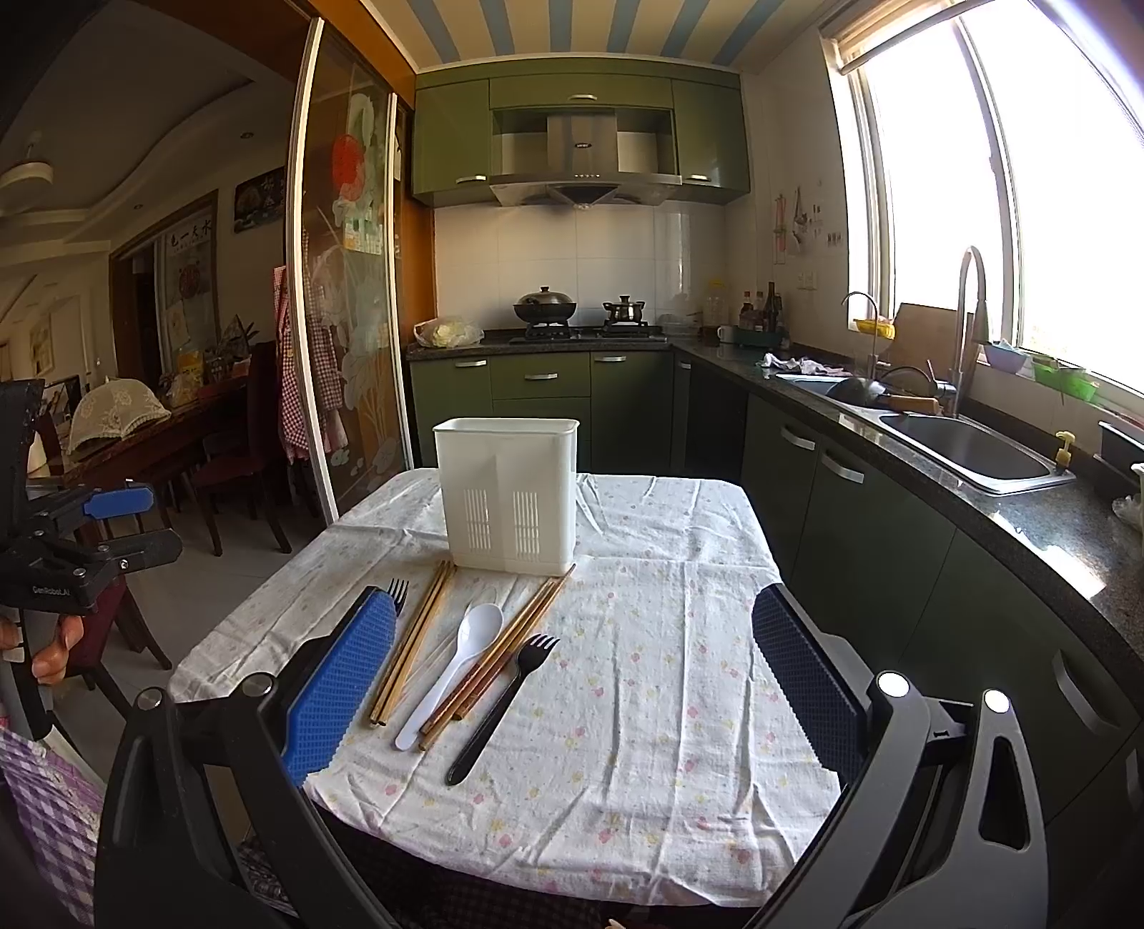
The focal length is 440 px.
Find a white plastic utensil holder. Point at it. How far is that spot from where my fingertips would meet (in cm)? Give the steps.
Where the fingertips would meet: pixel (572, 593), depth ≈ 12.9 cm
White plastic utensil holder: pixel (508, 492), depth ≈ 43.7 cm
Ahead = object depth - fingertip depth = 43.7 - 12.9 = 30.8 cm
Right of the fingertips ≈ -6.1 cm
Down from the fingertips ≈ -1.6 cm
Distance = √(ahead² + right² + down²) = √(30.8² + (-6.1)² + (-1.6)²) = 31.4 cm
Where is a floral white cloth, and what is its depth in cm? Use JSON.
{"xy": [680, 715], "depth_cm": 29.1}
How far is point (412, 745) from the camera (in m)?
0.264
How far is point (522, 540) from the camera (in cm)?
45.4
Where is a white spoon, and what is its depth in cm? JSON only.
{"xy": [458, 665], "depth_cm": 34.0}
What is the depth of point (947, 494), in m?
0.430
